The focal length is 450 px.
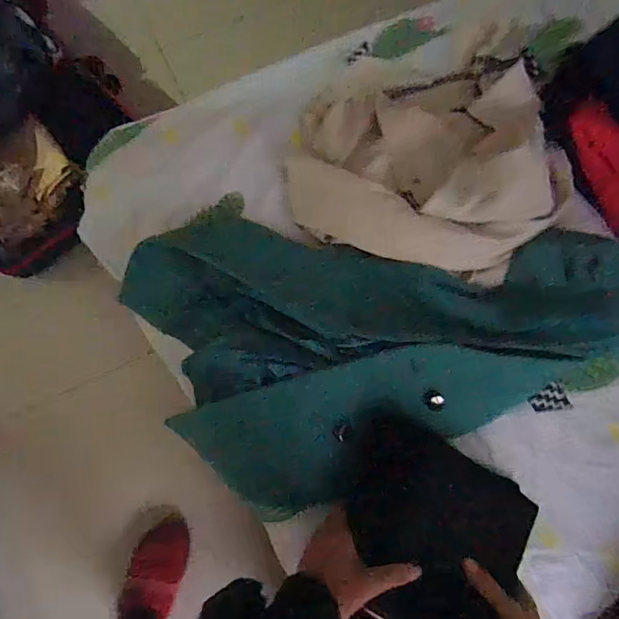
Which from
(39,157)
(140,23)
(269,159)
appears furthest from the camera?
(140,23)

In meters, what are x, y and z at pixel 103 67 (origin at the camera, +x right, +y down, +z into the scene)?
(-0.604, -0.708, 1.318)

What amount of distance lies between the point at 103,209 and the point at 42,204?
63.5cm

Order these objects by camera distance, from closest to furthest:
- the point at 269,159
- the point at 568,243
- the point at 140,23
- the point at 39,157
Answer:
1. the point at 568,243
2. the point at 269,159
3. the point at 39,157
4. the point at 140,23

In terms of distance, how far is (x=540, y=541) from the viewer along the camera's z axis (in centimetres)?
61.9

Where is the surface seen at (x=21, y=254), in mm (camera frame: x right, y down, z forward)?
(-766, -147, 1199)

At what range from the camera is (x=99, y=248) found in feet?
2.32

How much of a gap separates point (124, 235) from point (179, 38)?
0.92 metres

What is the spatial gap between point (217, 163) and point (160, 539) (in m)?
0.87

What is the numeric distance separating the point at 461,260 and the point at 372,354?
0.569ft

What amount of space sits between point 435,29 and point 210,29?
2.494 ft

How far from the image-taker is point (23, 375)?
1.31 meters

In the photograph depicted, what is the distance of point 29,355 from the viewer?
1.31 meters

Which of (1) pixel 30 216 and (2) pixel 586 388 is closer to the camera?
(2) pixel 586 388

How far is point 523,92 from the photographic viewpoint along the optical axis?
2.050ft

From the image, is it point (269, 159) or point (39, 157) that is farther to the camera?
point (39, 157)

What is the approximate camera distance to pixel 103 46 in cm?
128.8

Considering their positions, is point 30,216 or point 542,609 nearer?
point 542,609

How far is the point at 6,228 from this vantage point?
114.8cm

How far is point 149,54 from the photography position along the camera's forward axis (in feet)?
4.29

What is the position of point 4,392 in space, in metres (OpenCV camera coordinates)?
(-0.870, 0.237, 1.284)

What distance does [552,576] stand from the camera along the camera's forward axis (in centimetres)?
60.3

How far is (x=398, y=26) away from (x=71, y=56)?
3.307ft
